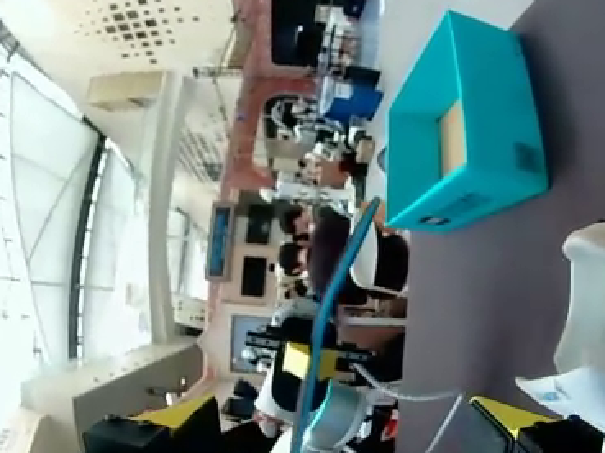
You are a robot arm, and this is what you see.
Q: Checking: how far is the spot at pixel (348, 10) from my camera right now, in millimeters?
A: 5581
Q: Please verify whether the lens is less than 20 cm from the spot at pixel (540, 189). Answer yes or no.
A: no
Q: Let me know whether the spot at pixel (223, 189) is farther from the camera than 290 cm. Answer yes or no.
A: yes
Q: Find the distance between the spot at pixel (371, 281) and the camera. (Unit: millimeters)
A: 1752
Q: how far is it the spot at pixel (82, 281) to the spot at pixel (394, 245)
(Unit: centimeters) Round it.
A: 708
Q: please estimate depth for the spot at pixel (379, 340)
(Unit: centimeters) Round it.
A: 238
